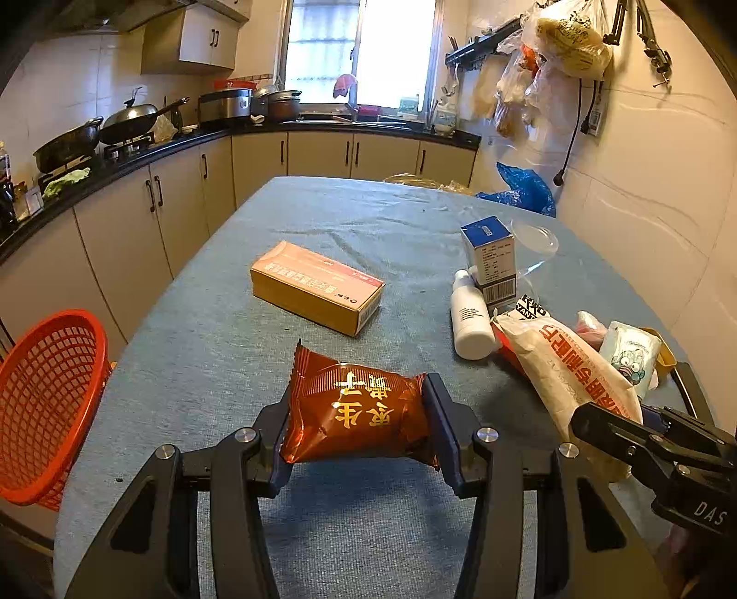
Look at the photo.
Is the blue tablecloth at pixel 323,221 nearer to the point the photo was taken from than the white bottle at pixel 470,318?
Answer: no
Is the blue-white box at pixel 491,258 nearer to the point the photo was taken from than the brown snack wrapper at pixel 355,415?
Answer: no
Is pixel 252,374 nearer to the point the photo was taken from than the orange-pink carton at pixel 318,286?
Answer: yes
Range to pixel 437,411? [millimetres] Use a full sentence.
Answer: In this image, the depth of pixel 437,411 is roughly 91 mm.
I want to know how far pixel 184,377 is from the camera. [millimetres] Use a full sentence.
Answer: Pixel 184,377 lies at roughly 152 mm from the camera.
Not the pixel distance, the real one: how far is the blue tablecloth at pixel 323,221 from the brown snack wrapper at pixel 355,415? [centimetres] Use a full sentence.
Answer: The actual distance between the blue tablecloth at pixel 323,221 and the brown snack wrapper at pixel 355,415 is close to 31.0 cm.
